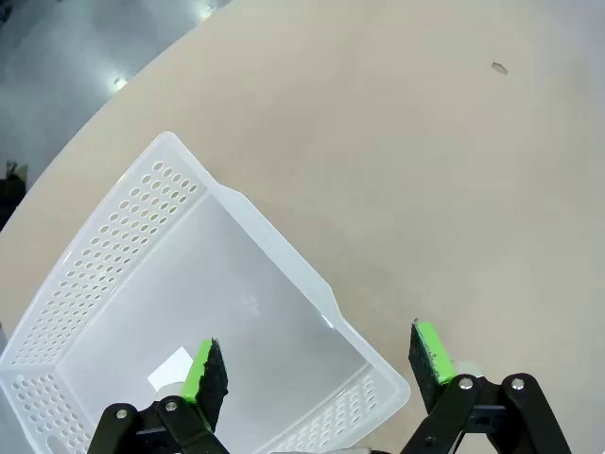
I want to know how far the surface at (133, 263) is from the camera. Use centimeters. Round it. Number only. 27
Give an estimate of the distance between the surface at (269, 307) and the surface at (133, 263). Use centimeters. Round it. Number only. 12
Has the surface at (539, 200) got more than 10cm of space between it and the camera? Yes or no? yes
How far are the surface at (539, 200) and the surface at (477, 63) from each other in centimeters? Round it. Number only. 13
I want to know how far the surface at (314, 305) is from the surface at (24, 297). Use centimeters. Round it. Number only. 33
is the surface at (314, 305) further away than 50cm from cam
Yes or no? no
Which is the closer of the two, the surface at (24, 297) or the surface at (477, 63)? surface at (477, 63)
